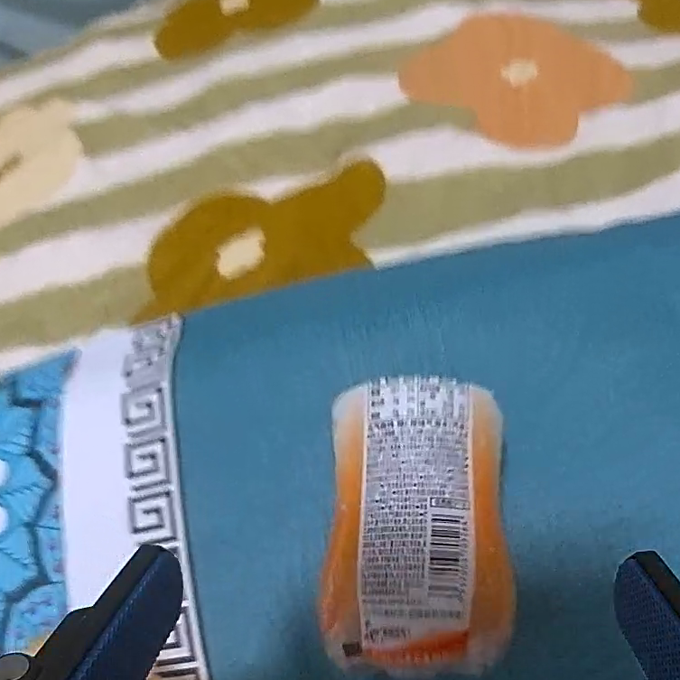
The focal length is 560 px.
Input: To grasp the white printed label near [417, 553], what opening width is needed (cm)?
Output: The white printed label near [417, 553]: about 3.1 centimeters.
Input: If I'm looking through this camera, how far away is the white printed label near [417, 553] (cm)?
Output: I'd say 14.3 centimeters.
Input: Distance of the striped flowered blanket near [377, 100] from the lens (cm)?
Output: Looks like 57.3 centimeters.
